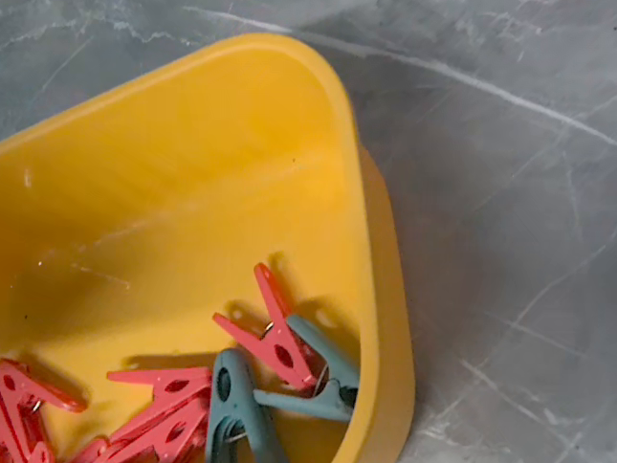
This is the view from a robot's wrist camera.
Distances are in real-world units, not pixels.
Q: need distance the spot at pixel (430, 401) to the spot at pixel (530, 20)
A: 14.9 centimeters
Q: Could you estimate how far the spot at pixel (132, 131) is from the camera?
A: 27.4 centimeters
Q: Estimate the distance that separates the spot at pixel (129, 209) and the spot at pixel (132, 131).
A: 5.4 centimeters
